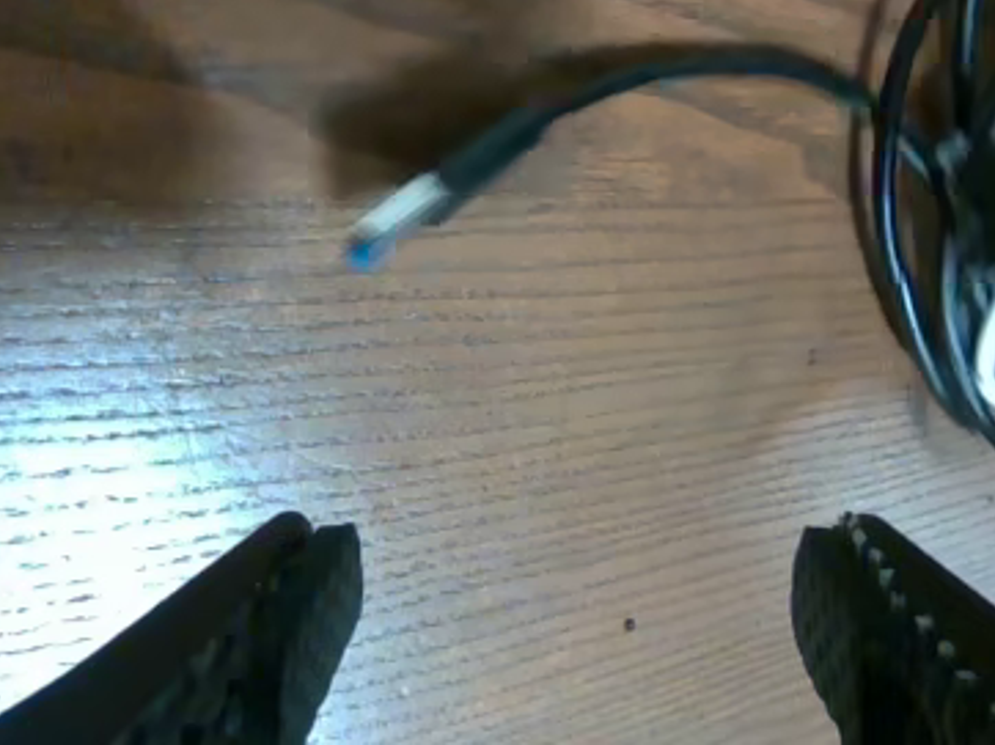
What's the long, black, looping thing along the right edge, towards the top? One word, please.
Cable
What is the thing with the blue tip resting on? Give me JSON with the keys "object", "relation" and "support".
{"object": "connector with a blue tip", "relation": "on", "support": "wooden surface"}
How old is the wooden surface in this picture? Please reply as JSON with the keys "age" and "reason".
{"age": null, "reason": "The photo can't show how old the wooden surface is."}
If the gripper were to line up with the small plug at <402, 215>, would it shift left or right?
Left.
